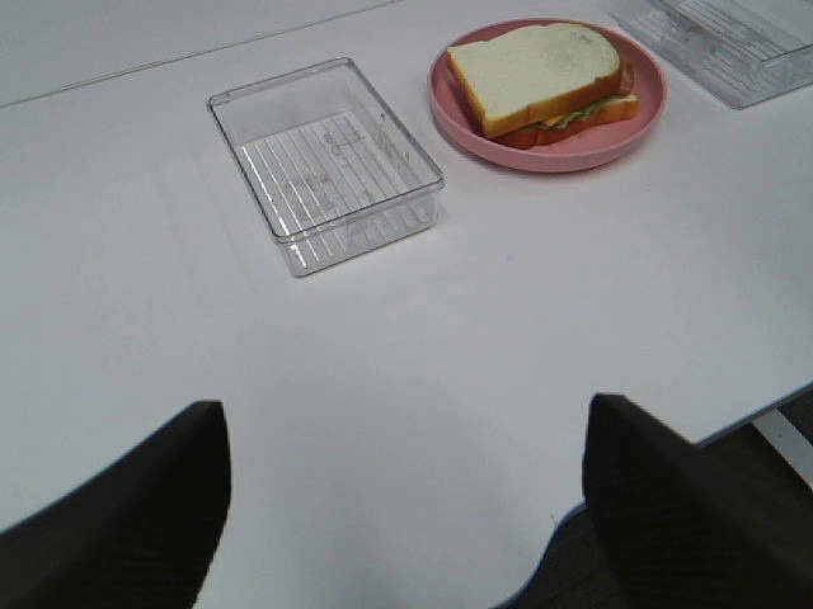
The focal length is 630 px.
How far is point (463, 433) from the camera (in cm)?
38.2
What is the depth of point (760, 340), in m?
0.42
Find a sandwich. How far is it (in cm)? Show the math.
Pixel: (537, 83)
Opposite edges: (466, 104), (621, 60)
Size in the image = √((621 − 466)² + (104 − 60)²) = 161 px
Actual size ≈ 13.6 cm
Depth = focal length × actual size ÷ size in the image = 630 × 13.6 ÷ 161 = 53.2 cm
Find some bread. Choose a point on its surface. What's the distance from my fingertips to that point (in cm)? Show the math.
Where the fingertips would meet: pixel (403, 441), depth ≈ 12.1 cm
Bread: pixel (619, 108), depth ≈ 55.2 cm
Forward = object depth − fingertip depth = 55.2 − 12.1 = 43.1 cm
Right of the fingertips ≈ 18.8 cm
Down from the fingertips ≈ -17.9 cm
Distance = √(forward² + right² + down²) = √(43.1² + 18.8² + (-17.9)²) = 50.3 cm
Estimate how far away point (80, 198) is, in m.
0.53
